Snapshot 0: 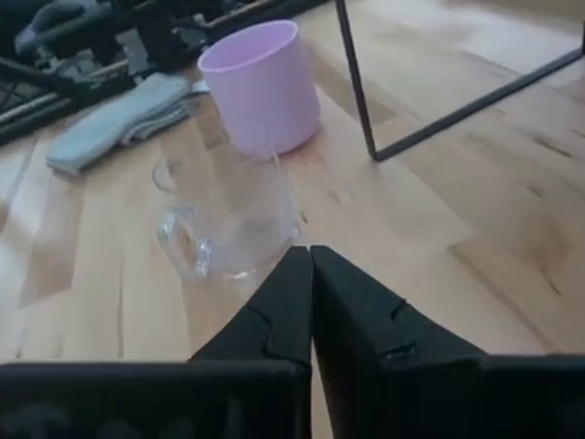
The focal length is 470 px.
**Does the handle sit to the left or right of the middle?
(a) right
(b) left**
(b) left

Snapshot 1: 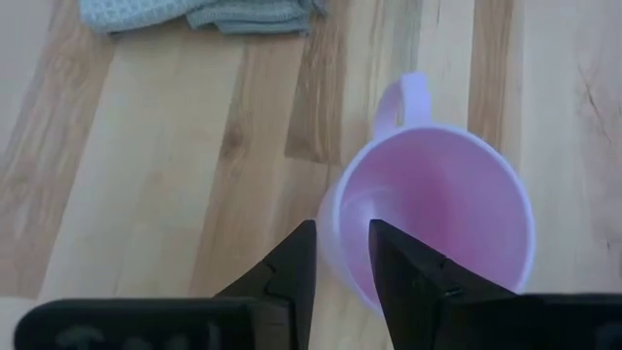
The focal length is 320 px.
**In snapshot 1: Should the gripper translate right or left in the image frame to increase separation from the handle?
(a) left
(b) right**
(a) left

